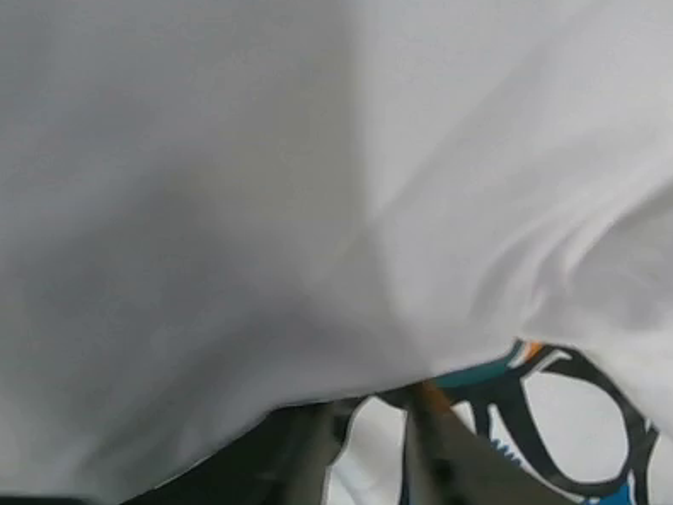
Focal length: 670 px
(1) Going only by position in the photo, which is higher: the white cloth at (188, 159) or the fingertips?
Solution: The white cloth at (188, 159).
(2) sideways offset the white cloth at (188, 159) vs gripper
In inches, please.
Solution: Left 1.0 inches.
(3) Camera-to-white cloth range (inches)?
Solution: 3.9 inches.
